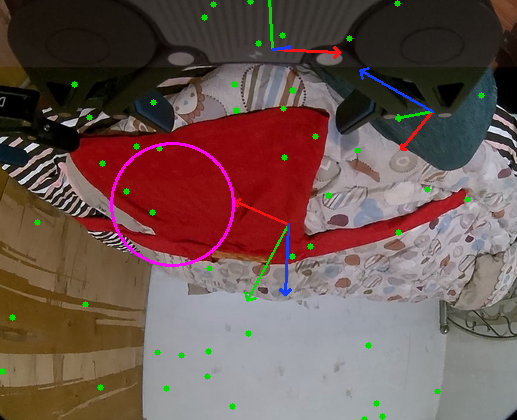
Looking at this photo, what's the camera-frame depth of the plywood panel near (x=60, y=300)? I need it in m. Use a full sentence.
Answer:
The photo places the plywood panel near (x=60, y=300) at a depth of 0.745 m.
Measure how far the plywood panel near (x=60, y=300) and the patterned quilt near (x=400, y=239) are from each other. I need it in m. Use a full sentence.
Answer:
The patterned quilt near (x=400, y=239) lies at a distance from the plywood panel near (x=60, y=300) of about 1.223 m.
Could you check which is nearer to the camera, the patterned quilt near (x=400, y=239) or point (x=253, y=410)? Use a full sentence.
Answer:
Of the patterned quilt near (x=400, y=239) and point (x=253, y=410), nearest the camera position is the patterned quilt near (x=400, y=239).
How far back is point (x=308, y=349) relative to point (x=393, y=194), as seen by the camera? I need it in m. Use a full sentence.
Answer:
From the camera, point (x=308, y=349) is more distant than point (x=393, y=194) by 1.076 m.
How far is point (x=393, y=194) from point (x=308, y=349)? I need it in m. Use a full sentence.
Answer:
The direct distance between point (x=393, y=194) and point (x=308, y=349) works out to 1.444 m.
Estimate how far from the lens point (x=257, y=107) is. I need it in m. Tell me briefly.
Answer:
The camera sees point (x=257, y=107) at a depth of 0.271 m.
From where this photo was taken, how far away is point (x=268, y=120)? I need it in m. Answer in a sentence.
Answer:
The distance between the camera and point (x=268, y=120) comes out to 0.280 m.
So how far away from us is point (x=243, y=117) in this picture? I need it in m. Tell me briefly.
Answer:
Point (x=243, y=117) appears at a camera distance of 0.277 m.
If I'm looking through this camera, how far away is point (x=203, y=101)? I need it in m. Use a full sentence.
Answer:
In this image, the depth of point (x=203, y=101) is roughly 0.264 m.
